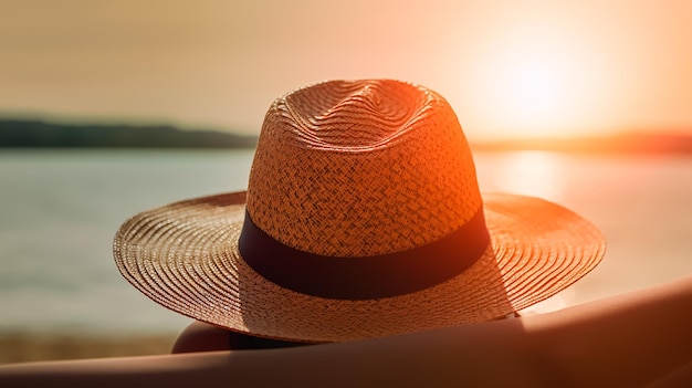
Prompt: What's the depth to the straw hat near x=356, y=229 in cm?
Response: Approx. 81.2 centimetres.

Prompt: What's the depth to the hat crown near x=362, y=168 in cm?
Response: Approx. 80.9 centimetres.

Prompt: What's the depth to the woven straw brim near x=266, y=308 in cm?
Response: Approx. 82.6 centimetres.

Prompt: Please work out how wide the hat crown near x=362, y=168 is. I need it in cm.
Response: Approx. 15.6 centimetres.

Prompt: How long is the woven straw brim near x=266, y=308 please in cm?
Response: Approx. 35.0 centimetres.

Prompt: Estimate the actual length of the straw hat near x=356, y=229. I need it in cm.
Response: Approx. 33.8 centimetres.

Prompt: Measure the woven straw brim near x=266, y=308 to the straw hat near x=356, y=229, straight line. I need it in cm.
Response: Approx. 8.6 centimetres.

